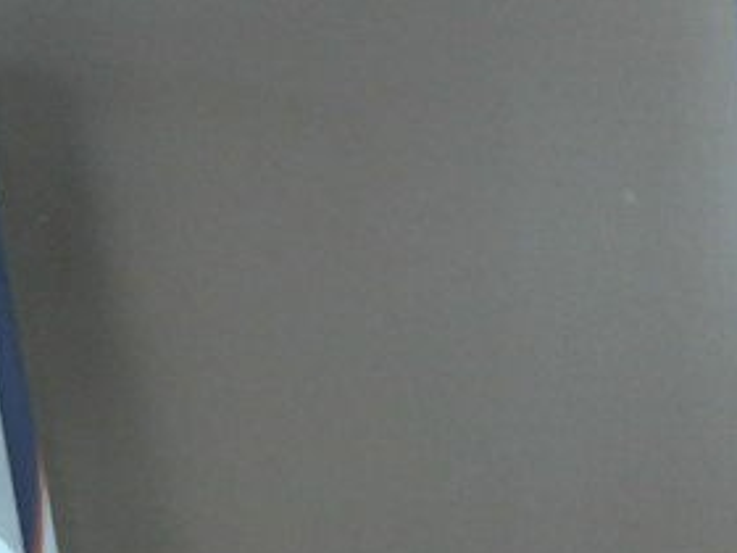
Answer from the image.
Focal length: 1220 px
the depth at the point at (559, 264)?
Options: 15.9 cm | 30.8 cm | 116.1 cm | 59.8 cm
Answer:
30.8 cm
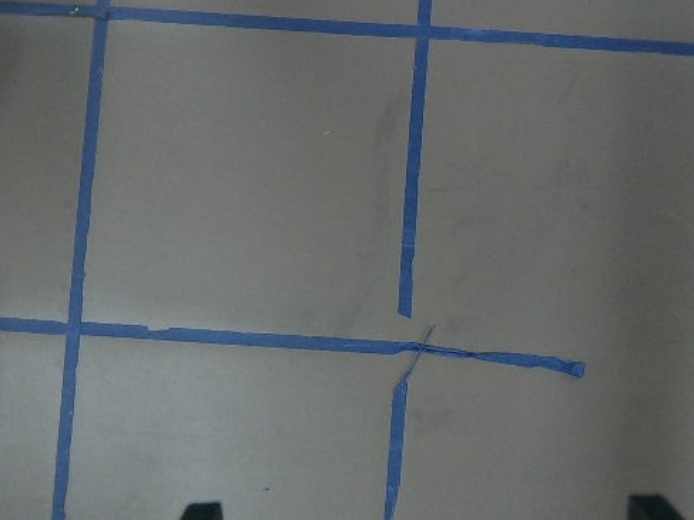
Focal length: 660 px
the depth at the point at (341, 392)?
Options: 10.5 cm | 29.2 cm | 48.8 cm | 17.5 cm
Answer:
48.8 cm
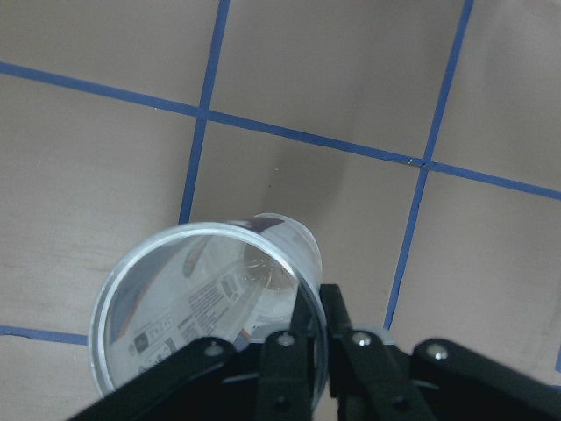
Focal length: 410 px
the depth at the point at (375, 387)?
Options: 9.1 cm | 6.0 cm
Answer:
9.1 cm
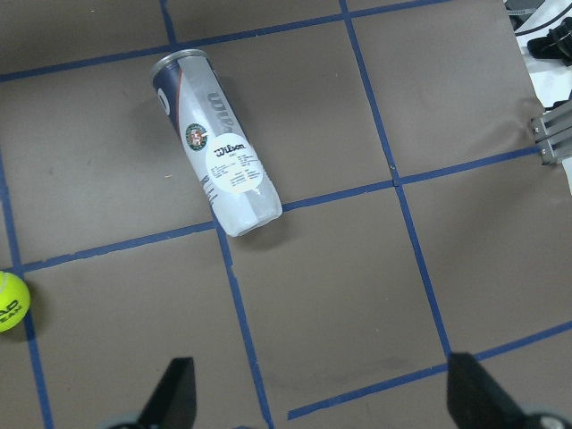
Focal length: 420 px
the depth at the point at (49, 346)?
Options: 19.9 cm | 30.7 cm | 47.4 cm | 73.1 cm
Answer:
47.4 cm
